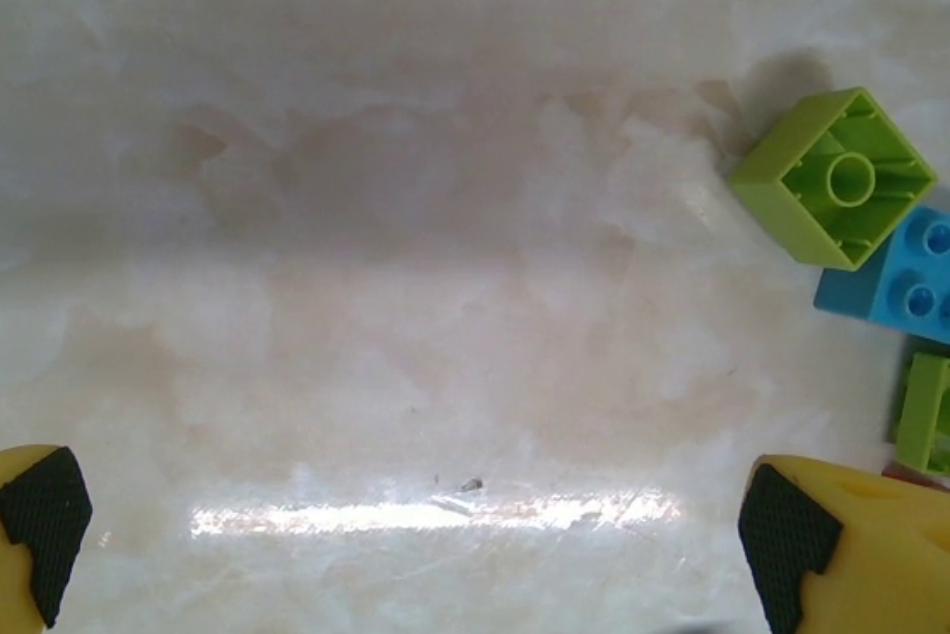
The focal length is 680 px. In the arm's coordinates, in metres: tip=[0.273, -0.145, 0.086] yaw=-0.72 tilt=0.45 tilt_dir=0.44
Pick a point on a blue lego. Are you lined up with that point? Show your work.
Blue lego: at (908, 289)
Going straight down, the gripper lands at: (354, 363)
Offset right in the image ≈ 0.132 m
Offset up in the image ≈ 0.019 m
Image right, in the arm's axes = (cos(yaw), sin(yaw)) = (cos(-0.72), sin(-0.72)) = (0.752, -0.659)
Image up, in the arm's axes = (-sin(yaw), cos(yaw)) = (0.659, 0.752)
Move = offset right · image right + offset up · image up = 0.132 · (0.752, -0.659) + 0.019 · (0.659, 0.752) = (0.112, -0.073) m
New position = tip + move = (0.273, -0.145) + (0.112, -0.073) = (0.385, -0.218) m
Length of the move = √(0.112² + (-0.073)²) = 0.134 m
Lined up (within 0.02 m)? 0.134 ≥ 0.02, so no
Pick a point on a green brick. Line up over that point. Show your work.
Green brick: at (832, 178)
Going straight down, the gripper lands at: (354, 363)
Offset right in the image ≈ 0.119 m
Offset up in the image ≈ 0.046 m
Image right, in the arm's axes = (cos(yaw), sin(yaw)) = (cos(-0.72), sin(-0.72)) = (0.752, -0.659)
Image up, in the arm's axes = (-sin(yaw), cos(yaw)) = (0.659, 0.752)
Move = offset right · image right + offset up · image up = 0.119 · (0.752, -0.659) + 0.046 · (0.659, 0.752) = (0.120, -0.044) m
New position = tip + move = (0.273, -0.145) + (0.120, -0.044) = (0.393, -0.189) m
Length of the move = √(0.120² + (-0.044)²) = 0.128 m
Lined up before moving (within 0.02 m)? 0.128 ≥ 0.02, so no
